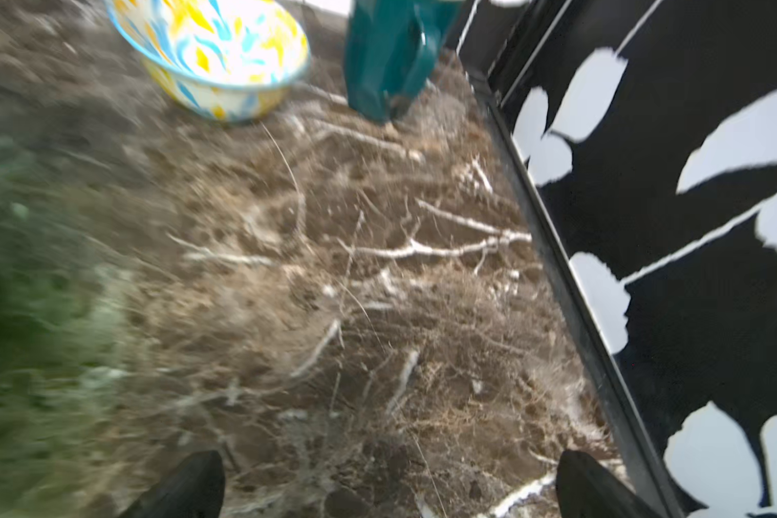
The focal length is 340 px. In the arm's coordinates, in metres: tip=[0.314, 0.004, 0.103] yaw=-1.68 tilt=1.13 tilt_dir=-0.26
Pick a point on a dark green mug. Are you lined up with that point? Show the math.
Dark green mug: pixel (393, 31)
Where the gripper would land, going straight down: (330, 494)
Gap right in the picture ≈ 0.003 m
Gap up in the picture ≈ 0.263 m
Picture right, in the arm's axes = (cos(yaw), sin(yaw)) = (cos(-1.68), sin(-1.68)) = (-0.109, -0.994)
Picture up, in the arm's axes = (-sin(yaw), cos(yaw)) = (0.994, -0.109)
Move = gap right × picture right + gap up × picture up = 0.003 × (-0.109, -0.994) + 0.263 × (0.994, -0.109) = (0.261, -0.032) m
Target = tip + move = (0.314, 0.004) + (0.261, -0.032) = (0.575, -0.028) m
Length of the move = √(0.261² + (-0.032)²) = 0.263 m
Lined up (within 0.02 m)? 0.263 ≥ 0.02, so no
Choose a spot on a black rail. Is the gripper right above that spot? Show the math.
Black rail: pixel (563, 270)
Where the gripper would land, going straight down: (330, 494)
Gap right in the picture ≈ 0.223 m
Gap up in the picture ≈ 0.190 m
Picture right, in the arm's axes = (cos(yaw), sin(yaw)) = (cos(-1.68), sin(-1.68)) = (-0.109, -0.994)
Picture up, in the arm's axes = (-sin(yaw), cos(yaw)) = (0.994, -0.109)
Move = gap right × picture right + gap up × picture up = 0.223 × (-0.109, -0.994) + 0.190 × (0.994, -0.109) = (0.165, -0.242) m
Target = tip + move = (0.314, 0.004) + (0.165, -0.242) = (0.479, -0.238) m
Length of the move = √(0.165² + (-0.242)²) = 0.293 m
Lined up (within 0.02 m)? 0.293 ≥ 0.02, so no
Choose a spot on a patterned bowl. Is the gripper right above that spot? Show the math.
Patterned bowl: pixel (211, 37)
Where the gripper would land, going straight down: (330, 494)
Gap right in the picture ≈ -0.130 m
Gap up in the picture ≈ 0.280 m
Picture right, in the arm's axes = (cos(yaw), sin(yaw)) = (cos(-1.68), sin(-1.68)) = (-0.109, -0.994)
Picture up, in the arm's axes = (-sin(yaw), cos(yaw)) = (0.994, -0.109)
Move = gap right × picture right + gap up × picture up = -0.130 × (-0.109, -0.994) + 0.280 × (0.994, -0.109) = (0.292, 0.099) m
Target = tip + move = (0.314, 0.004) + (0.292, 0.099) = (0.606, 0.103) m
Length of the move = √(0.292² + 0.099²) = 0.308 m
Lined up (within 0.02 m)? 0.308 ≥ 0.02, so no
